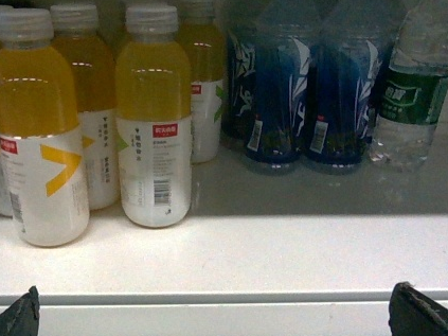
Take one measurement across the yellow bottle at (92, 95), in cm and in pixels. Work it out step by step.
Real size ≈ 17.5 cm
Edge pixels: (71, 4), (117, 198)
Apparent size = √((117 - 71)² + (198 - 4)²) = 199 px
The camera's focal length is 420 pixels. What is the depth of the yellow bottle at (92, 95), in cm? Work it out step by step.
Distance from the camera = focal length × real size / apparent size = 420 × 17.5 / 199 = 36.9 cm
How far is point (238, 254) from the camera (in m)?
0.358
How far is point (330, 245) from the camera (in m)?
0.373
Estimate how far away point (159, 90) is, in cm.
33.3
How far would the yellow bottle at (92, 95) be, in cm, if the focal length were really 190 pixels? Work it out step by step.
Distance from the camera = focal length × real size / apparent size = 190 × 17.5 / 199 = 16.7 cm
